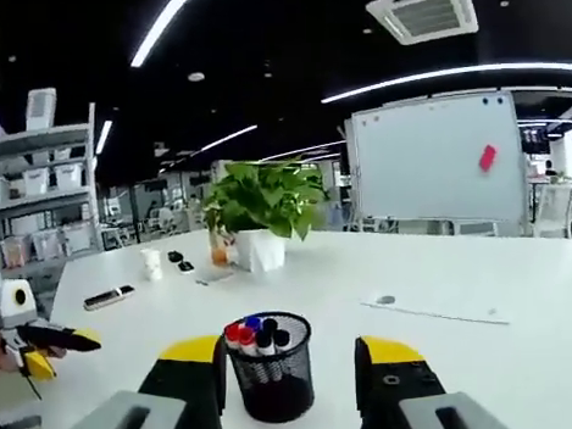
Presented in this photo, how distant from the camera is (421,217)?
1161mm

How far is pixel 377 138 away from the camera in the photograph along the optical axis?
1271mm

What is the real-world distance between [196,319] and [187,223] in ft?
18.137

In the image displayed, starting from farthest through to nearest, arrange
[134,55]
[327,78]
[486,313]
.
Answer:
[327,78] → [134,55] → [486,313]

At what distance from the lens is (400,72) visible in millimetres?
3080

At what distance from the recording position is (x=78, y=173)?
1.795m

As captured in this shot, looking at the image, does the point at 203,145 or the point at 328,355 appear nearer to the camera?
the point at 328,355

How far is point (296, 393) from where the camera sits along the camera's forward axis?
0.687 ft

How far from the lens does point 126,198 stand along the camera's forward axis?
461.2cm

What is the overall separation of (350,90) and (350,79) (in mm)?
390

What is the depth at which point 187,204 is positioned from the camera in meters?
5.541

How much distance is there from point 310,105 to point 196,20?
291.8cm

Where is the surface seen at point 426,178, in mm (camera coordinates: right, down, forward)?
(686, -181, 1118)

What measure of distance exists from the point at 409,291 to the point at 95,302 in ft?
2.585

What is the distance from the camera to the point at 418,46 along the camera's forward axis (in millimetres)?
2339

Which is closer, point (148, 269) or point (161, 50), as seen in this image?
point (148, 269)

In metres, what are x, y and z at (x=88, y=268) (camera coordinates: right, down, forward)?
(-1.002, 0.265, 1.000)

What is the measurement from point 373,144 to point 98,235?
2.149m

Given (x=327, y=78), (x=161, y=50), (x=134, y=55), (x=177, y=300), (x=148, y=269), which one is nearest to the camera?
(x=177, y=300)

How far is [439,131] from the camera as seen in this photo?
1028 millimetres

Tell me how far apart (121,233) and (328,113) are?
15.881 feet

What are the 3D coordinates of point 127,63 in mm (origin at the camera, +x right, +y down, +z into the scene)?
(-1843, -1805, 2213)

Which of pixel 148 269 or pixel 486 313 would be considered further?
pixel 148 269
